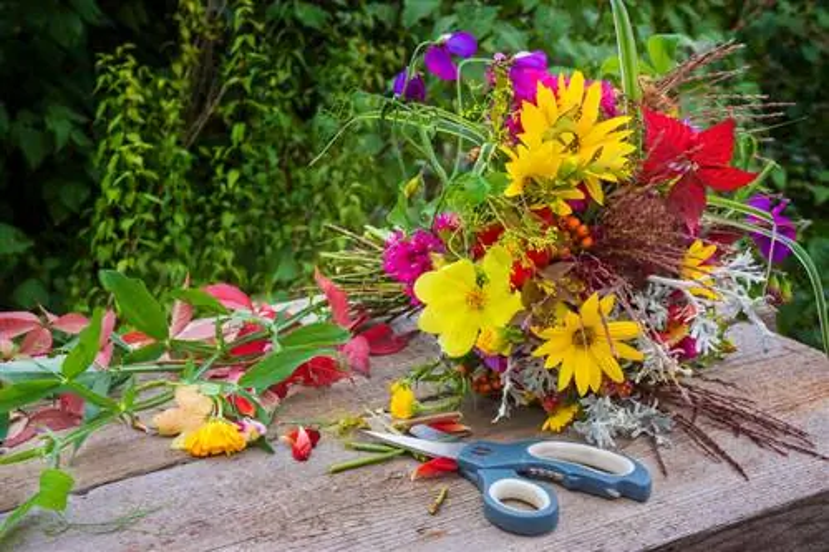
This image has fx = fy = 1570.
- Find the depth of the red autumn leaf at pixel x=690, y=161. No need to be exact. Don't use digits.
- one hundred seventeen centimetres
- I need the actual distance from the blue scissor handle at pixel x=564, y=466 to the red autumn leaf at pixel x=690, y=161, not the on-screen one. No need to be exact. Don't use digits.
- twenty-five centimetres
- will need to grip the scissors, how wide is it
No need to be exact. Don't use digits.
- seven centimetres
- What's the grasp width for the red autumn leaf at pixel x=690, y=161? No need to be exact. Don't use digits.
- nine centimetres
- In the real world, how wide is the yellow cosmos flower at pixel x=569, y=141? No need to be exact. Don't use digits.
- nine centimetres
